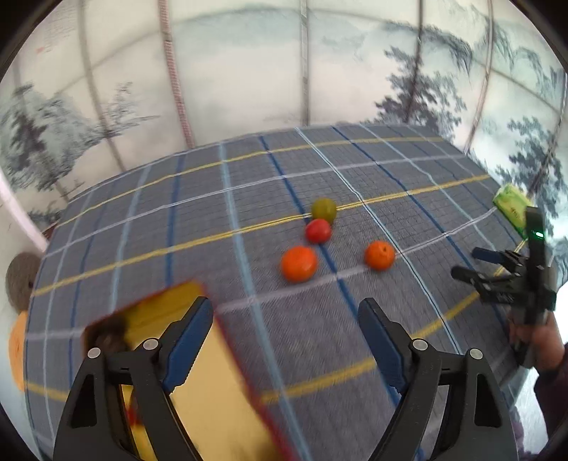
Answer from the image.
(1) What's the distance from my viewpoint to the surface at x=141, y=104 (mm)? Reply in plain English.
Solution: The surface at x=141, y=104 lies at roughly 624 millimetres from the camera.
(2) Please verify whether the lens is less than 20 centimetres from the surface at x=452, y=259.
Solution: No
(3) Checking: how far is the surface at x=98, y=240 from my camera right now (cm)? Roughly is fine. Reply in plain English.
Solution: The z-distance from the camera to the surface at x=98, y=240 is 31 centimetres.
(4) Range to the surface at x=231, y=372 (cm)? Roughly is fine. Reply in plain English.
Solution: From the viewpoint of this photo, the surface at x=231, y=372 is 19 centimetres away.
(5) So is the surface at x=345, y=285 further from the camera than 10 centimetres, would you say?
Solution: Yes
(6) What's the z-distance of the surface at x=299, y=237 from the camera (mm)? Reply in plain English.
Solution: The camera is separated from the surface at x=299, y=237 by 299 millimetres.
